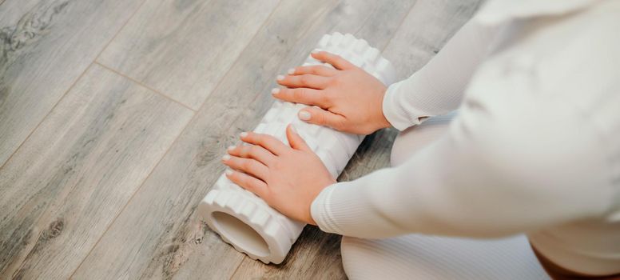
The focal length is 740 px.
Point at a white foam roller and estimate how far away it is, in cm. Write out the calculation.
Position in the image: (326, 144)
Opposite edges: (233, 245), (367, 43)
Size in the image = sqrt((367 - 233)^2 + (245 - 43)^2) = 242 px
Real size ≈ 31.0 cm
Distance = focal length * real size / size in the image = 740 * 31.0 / 242 = 94.8 cm
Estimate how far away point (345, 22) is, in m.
1.152
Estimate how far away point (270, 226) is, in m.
0.882
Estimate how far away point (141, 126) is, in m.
1.075
